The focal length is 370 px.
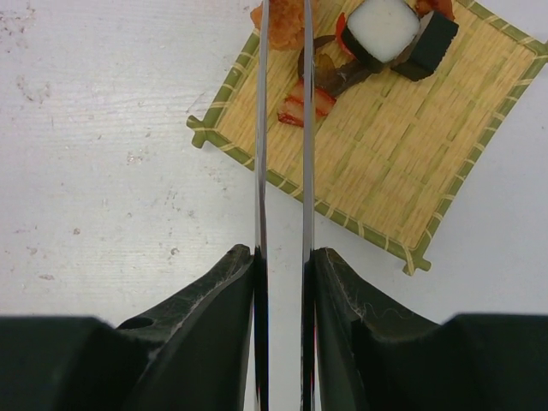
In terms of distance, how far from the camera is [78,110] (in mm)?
291

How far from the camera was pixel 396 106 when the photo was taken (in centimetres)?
30.3

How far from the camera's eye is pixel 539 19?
30.7cm

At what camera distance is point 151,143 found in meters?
0.298

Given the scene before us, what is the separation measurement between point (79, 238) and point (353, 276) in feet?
0.880

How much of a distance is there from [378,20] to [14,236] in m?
0.318

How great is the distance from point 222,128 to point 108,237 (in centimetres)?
12.9

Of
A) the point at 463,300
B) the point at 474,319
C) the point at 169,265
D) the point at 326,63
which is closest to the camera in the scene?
the point at 474,319

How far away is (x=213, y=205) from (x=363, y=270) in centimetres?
14.2

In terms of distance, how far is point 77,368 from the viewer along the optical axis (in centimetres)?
3.1

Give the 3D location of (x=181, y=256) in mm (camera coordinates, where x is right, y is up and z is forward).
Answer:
(-76, -42, 312)

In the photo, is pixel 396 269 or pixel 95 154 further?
pixel 396 269

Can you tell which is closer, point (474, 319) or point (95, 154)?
point (474, 319)

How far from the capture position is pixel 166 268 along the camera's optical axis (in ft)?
1.027

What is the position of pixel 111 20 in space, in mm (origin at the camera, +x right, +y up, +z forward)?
(-122, 140, 283)

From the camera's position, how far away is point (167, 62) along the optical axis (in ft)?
0.954

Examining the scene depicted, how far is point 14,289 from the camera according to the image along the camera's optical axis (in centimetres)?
30.6

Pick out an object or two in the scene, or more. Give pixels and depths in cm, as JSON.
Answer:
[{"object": "woven mat", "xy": [409, 163], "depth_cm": 30.9}, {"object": "white block", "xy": [384, 30], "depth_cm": 24.7}]
